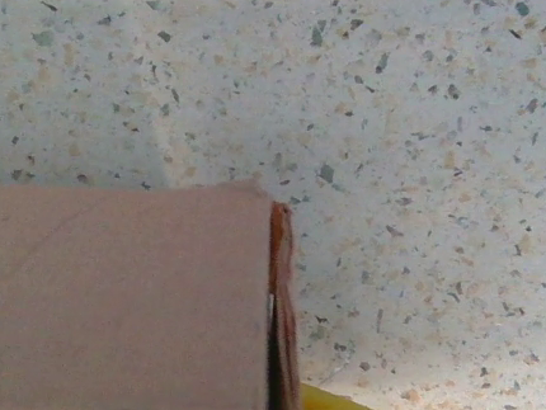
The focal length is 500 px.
- the point at <128, 309> vs the point at <503, 47> farther: The point at <503, 47>
- the point at <14, 194> vs the point at <93, 297> depth delta: 3.2 cm
- the point at <503, 47> / the point at <128, 309> distance: 10.2 cm
- real distance the point at <75, 1> to the point at <14, 194>: 4.6 cm
